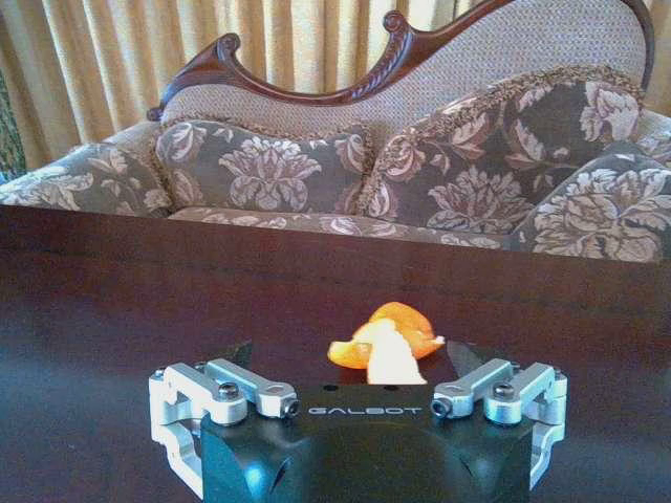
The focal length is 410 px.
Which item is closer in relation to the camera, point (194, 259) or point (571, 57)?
point (194, 259)

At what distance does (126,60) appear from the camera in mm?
2012

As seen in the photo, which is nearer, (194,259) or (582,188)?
(194,259)

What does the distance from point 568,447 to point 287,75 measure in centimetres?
202.5

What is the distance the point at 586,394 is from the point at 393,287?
0.138 m

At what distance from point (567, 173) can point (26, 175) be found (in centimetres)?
146.0

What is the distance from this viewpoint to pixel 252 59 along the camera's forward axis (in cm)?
192.3

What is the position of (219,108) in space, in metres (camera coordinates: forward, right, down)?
(1.436, -0.390, -0.508)

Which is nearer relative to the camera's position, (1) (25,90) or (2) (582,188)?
(2) (582,188)

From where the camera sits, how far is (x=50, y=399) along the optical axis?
0.221 meters

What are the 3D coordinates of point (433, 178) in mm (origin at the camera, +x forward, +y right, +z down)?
(1207, 301, -220)

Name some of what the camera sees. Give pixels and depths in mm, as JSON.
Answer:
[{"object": "orange scrap", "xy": [388, 333], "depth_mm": 225}]

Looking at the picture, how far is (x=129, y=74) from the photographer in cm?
204.7

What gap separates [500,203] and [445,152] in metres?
0.221

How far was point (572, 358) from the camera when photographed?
0.250 meters

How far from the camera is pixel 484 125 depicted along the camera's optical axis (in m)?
1.159

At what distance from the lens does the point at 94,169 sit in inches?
45.78

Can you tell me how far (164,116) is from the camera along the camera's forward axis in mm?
1487
